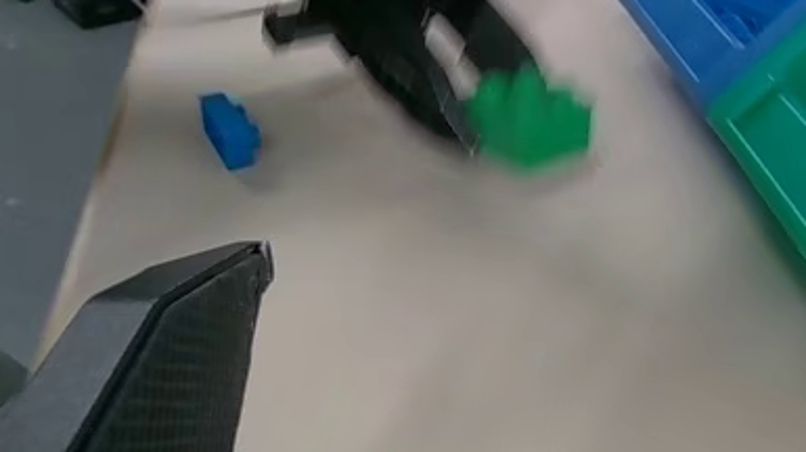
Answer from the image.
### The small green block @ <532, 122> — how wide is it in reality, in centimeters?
2.8 cm

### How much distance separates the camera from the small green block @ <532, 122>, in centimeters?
26.8 cm

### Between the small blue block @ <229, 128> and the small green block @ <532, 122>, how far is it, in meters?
0.109 m

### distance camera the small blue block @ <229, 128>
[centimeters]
29.2 cm

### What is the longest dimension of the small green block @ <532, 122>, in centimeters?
4.0 cm

